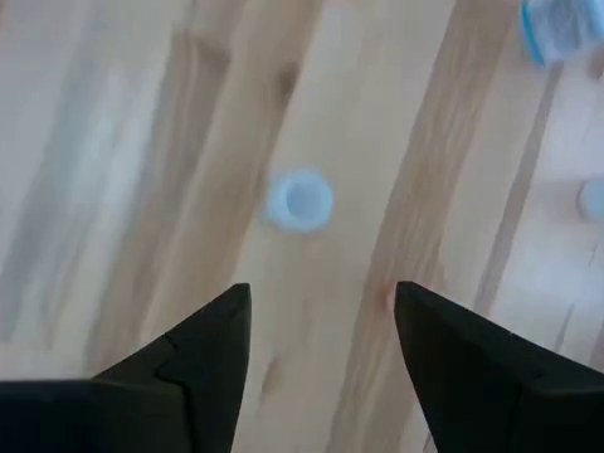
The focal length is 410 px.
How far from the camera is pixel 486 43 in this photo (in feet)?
0.978

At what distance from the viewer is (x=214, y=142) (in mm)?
258

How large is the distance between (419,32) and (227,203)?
0.585ft

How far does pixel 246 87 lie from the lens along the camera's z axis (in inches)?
10.25

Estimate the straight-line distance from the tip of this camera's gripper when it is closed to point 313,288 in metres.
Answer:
0.170

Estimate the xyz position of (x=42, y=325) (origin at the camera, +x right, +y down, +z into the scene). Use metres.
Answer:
(-0.158, 0.060, 0.239)

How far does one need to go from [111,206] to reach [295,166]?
0.118 meters

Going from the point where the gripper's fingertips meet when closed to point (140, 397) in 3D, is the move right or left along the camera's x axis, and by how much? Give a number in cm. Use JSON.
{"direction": "left", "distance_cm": 2.3}

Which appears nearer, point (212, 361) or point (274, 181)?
point (212, 361)

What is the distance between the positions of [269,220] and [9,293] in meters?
0.163

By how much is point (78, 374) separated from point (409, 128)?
270mm

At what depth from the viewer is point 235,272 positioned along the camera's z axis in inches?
10.44

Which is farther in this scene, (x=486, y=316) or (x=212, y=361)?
(x=486, y=316)

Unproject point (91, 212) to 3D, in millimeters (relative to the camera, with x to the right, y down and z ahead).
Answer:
(-129, -9, 243)

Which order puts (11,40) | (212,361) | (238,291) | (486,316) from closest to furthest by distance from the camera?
(212,361) < (238,291) < (11,40) < (486,316)

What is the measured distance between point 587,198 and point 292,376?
261 millimetres

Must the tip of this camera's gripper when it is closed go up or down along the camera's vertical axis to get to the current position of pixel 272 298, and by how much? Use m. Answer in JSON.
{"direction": "down", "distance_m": 0.028}

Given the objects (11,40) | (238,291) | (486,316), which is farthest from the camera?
(486,316)

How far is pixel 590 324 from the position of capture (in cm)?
33.3

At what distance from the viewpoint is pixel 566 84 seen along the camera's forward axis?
0.315 metres

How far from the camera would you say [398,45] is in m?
0.283

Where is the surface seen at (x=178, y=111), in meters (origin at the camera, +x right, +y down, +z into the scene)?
(-0.078, -0.072, 0.252)

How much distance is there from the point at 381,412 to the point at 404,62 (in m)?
0.248

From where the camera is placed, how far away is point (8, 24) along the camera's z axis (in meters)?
0.226

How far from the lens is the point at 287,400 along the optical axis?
27.8 centimetres

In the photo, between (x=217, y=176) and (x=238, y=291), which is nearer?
(x=238, y=291)

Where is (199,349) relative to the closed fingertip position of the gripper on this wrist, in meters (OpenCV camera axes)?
(-0.023, 0.001, -0.042)
